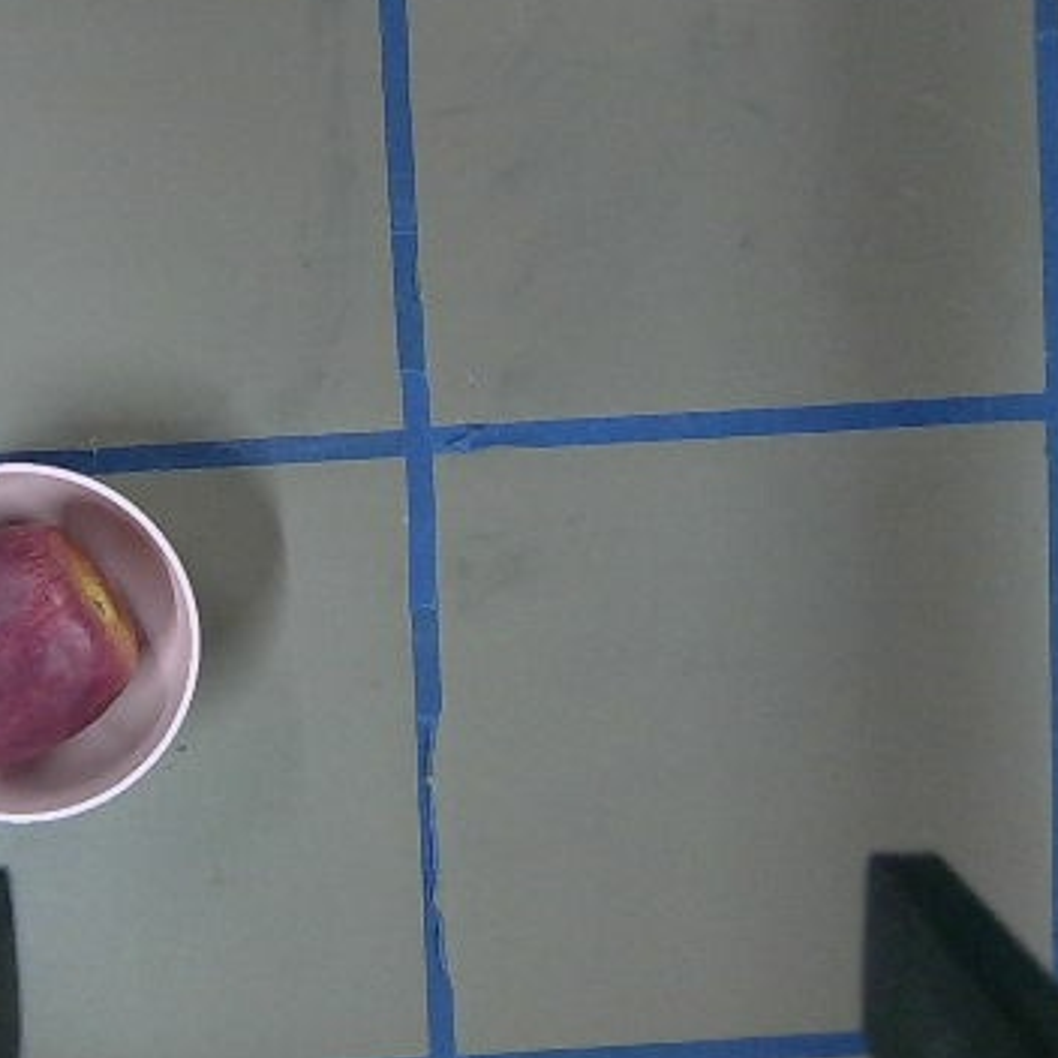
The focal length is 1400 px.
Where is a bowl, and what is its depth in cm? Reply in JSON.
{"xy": [112, 755], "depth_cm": 48.2}
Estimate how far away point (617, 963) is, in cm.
52.1
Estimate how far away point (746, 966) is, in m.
0.522
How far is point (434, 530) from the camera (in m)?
0.512
